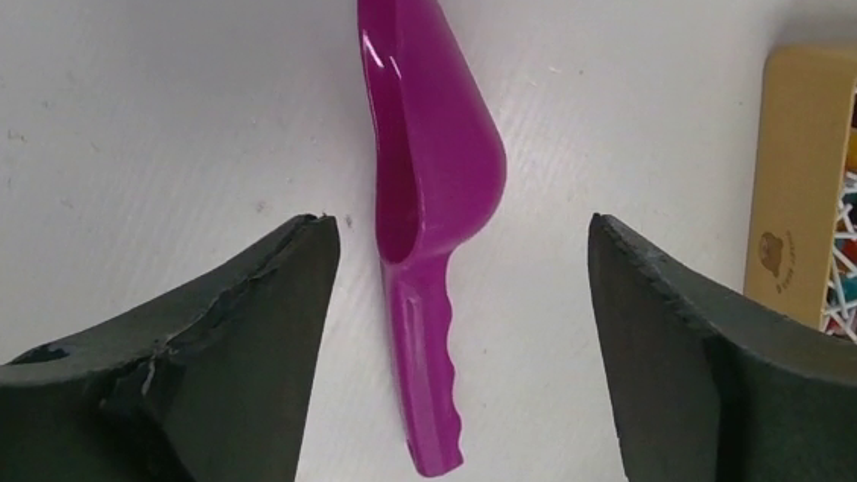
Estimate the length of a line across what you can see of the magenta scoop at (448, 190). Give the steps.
True span ≈ 4.3 cm
Opposite edges: (377, 196), (503, 186)
Apparent span = √((503 − 377)² + (196 − 186)²) = 126 px
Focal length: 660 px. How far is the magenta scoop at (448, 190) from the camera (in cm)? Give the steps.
Depth = focal length × true span ÷ apparent span = 660 × 4.3 ÷ 126 = 22.5 cm
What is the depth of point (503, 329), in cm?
29.9
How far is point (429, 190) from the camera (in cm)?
21.4
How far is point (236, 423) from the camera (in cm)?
8.8
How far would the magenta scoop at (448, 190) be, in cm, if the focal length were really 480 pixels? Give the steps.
Depth = focal length × true span ÷ apparent span = 480 × 4.3 ÷ 126 = 16.4 cm
